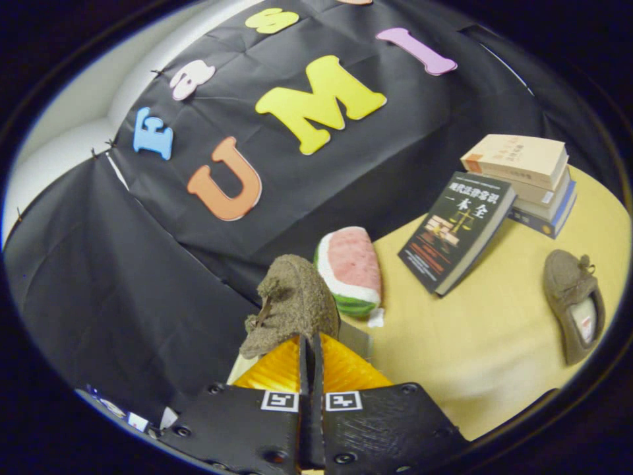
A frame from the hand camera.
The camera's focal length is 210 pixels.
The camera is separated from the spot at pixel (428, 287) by 36.6 centimetres.
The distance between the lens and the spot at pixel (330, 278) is 45.2 centimetres.
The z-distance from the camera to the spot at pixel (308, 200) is 74.9 centimetres.
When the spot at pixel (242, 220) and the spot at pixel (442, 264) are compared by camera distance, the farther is the spot at pixel (242, 220).
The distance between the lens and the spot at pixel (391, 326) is 37.7 centimetres.
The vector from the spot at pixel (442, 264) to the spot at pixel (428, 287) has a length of 5.8 centimetres.
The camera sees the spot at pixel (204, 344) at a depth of 80.3 centimetres.
